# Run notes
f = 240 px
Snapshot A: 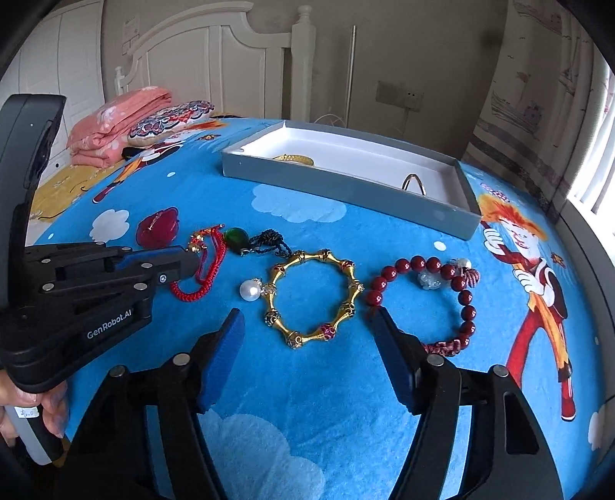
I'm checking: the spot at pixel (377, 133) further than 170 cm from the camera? no
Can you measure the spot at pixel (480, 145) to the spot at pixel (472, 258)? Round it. 53 cm
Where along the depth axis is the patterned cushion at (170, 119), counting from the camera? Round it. 63 cm
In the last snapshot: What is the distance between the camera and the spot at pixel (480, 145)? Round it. 47 cm
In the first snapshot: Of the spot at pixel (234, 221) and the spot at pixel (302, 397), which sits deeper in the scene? the spot at pixel (234, 221)
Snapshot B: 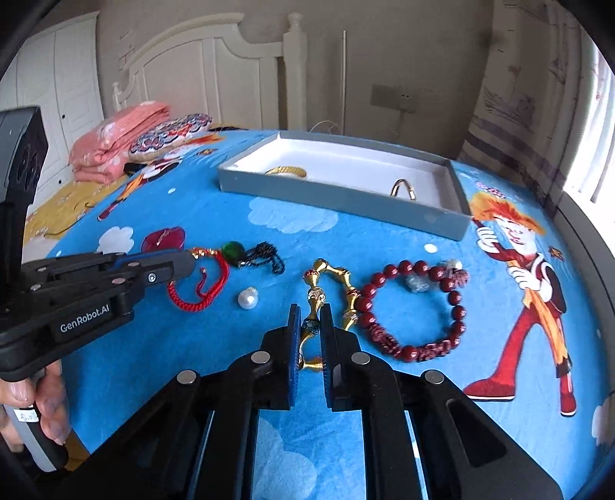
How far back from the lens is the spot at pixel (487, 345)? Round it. 13 cm
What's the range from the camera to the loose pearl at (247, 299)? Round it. 16 cm
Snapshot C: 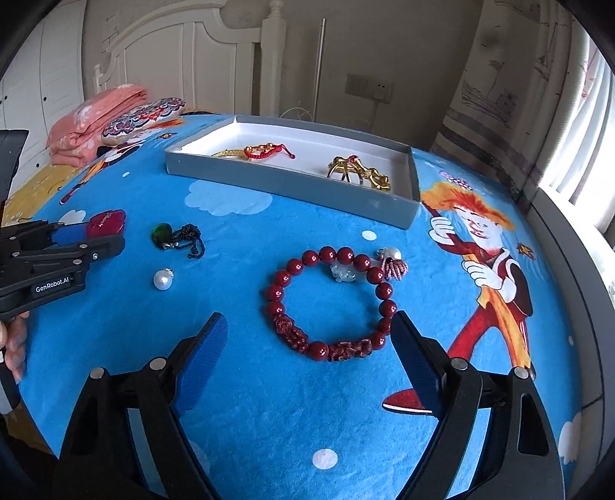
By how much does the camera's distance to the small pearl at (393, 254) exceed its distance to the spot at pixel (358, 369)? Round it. 5 cm
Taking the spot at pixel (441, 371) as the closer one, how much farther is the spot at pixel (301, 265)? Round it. 9 cm
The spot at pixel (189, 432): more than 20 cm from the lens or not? no
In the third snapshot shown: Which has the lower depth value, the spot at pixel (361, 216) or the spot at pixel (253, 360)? the spot at pixel (253, 360)
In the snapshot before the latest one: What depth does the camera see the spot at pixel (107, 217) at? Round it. 26 cm
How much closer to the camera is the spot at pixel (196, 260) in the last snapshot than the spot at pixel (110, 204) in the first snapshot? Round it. 7 cm
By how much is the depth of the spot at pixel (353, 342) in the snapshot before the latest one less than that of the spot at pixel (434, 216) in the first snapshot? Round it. 11 cm
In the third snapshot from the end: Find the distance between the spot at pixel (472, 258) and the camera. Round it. 19 cm
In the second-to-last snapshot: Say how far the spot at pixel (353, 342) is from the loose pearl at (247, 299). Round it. 9 cm
